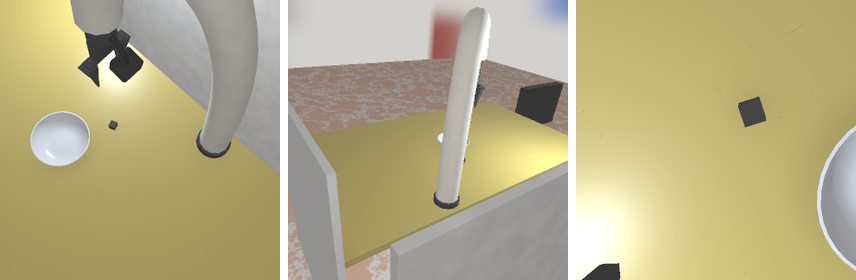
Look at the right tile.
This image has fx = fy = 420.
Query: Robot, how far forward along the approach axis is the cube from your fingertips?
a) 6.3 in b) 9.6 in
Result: b
